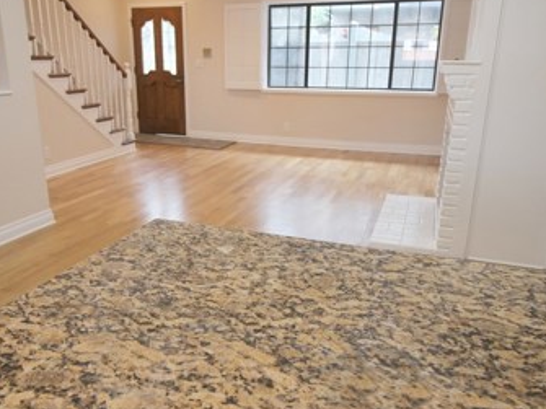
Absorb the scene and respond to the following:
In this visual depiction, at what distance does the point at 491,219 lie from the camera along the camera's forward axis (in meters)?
3.10

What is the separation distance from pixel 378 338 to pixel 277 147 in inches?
262

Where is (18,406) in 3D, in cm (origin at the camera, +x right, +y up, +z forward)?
(-29, -23, 53)

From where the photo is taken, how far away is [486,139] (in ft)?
9.72

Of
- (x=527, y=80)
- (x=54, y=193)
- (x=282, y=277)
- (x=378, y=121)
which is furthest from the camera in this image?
(x=378, y=121)

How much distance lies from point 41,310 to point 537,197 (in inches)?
117

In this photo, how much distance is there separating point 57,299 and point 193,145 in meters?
6.56

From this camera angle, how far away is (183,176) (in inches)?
214

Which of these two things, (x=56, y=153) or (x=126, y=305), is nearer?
(x=126, y=305)

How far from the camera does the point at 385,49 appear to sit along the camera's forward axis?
22.2 feet

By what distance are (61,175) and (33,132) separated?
6.31 feet

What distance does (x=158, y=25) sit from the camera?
7599 millimetres

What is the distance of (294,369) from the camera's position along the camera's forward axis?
0.62 metres

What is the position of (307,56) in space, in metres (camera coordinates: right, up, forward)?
(0.48, 2.16, 7.17)

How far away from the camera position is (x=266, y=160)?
6.37m

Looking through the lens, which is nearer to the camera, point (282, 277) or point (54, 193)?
point (282, 277)

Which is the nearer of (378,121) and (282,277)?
(282,277)

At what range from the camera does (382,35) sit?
6734mm

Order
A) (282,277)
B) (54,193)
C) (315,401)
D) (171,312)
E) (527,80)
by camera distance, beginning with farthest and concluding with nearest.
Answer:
(54,193) → (527,80) → (282,277) → (171,312) → (315,401)

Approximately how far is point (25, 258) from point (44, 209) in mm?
671

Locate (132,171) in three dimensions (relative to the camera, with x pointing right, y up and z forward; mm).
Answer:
(-1653, 379, 5588)

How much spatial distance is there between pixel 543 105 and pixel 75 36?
4.93m

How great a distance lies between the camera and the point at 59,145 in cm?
534
